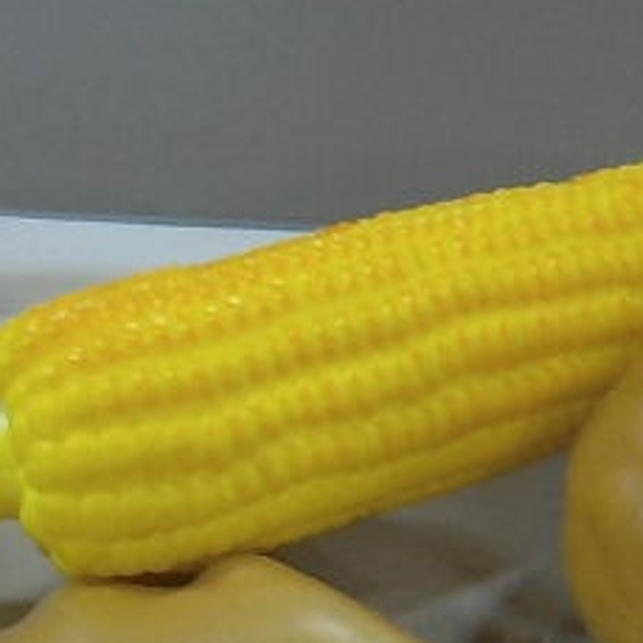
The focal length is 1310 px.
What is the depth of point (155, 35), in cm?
35.1
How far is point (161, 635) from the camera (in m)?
0.191
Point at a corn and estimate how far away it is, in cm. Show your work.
Position in the image: (273, 394)
Edges: (342, 227), (410, 502)
Size in the image = sqrt((410 - 342)^2 + (502 - 227)^2) = 283 px
Real size: about 4.8 cm
Depth = focal length * real size / size in the image = 1310 * 4.8 / 283 = 22.2 cm
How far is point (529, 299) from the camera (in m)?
0.212
